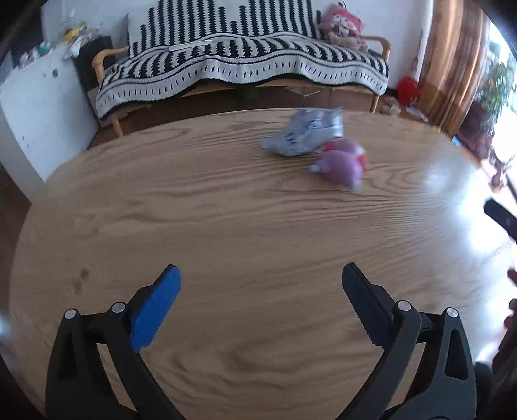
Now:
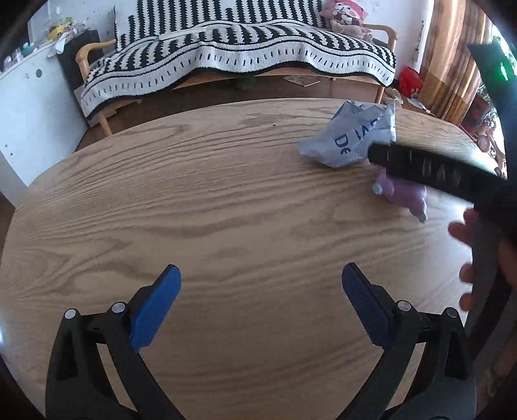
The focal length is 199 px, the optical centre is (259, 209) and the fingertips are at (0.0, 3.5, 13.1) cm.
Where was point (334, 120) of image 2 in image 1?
[288, 123]
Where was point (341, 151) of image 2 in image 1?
[289, 144]
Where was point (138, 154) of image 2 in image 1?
[144, 153]
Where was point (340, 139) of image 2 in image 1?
[289, 136]
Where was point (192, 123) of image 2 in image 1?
[193, 127]
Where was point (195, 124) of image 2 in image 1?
[196, 128]
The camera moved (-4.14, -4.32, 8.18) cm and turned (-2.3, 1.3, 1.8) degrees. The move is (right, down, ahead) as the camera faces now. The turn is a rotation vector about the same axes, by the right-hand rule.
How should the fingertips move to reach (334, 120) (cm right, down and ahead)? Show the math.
Match in image 1: (288, 123)
Lens distortion: too large to triangulate
Depth ≈ 16.3 cm
Right of the camera ≈ 7.0 cm
Down from the camera ≈ -8.3 cm
Offset = (right, down, depth) − fingertips = (7.0, -8.3, 16.3) − (0.0, 3.5, 13.1) = (7.0, -11.8, 3.2) cm
Would closing now pinch that exact spot? no
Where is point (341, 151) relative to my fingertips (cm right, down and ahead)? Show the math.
Match in image 1: (289, 144)
Lens distortion: too large to triangulate
Depth ≈ 16.2 cm
Right of the camera ≈ 7.3 cm
Down from the camera ≈ -5.1 cm
Offset = (right, down, depth) − fingertips = (7.3, -5.1, 16.2) − (0.0, 3.5, 13.1) = (7.3, -8.6, 3.1) cm
Would closing now pinch that exact spot? no
